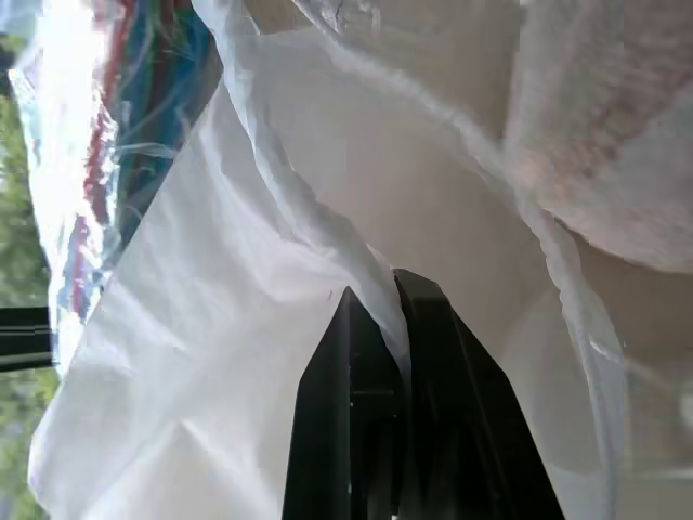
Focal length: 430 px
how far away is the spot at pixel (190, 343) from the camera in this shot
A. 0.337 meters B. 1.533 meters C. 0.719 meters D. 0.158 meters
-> D.
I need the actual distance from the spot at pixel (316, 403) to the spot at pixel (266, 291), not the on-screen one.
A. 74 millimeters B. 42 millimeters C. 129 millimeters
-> A.
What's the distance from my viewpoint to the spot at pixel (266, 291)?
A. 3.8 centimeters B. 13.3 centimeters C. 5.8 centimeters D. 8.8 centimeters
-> B.
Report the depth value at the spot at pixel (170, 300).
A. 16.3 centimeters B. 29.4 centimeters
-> A.
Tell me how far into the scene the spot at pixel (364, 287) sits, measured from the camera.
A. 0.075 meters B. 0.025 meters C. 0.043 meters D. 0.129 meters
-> A.
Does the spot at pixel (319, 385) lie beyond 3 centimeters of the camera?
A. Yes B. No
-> A.
